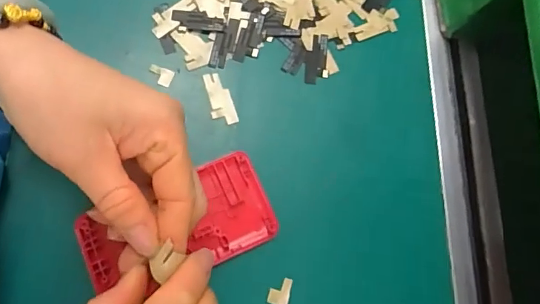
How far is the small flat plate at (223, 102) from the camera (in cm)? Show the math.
Endpoints: (216, 73), (228, 125)
Actual span ≈ 3.9 cm
Span in the image = sqrt((228 - 216)^2 + (125 - 73)^2) = 53 px
Focal length ≈ 480 px
Depth = focal length * actual span / span in the image = 480 * 3.9 / 53 = 35.3 cm
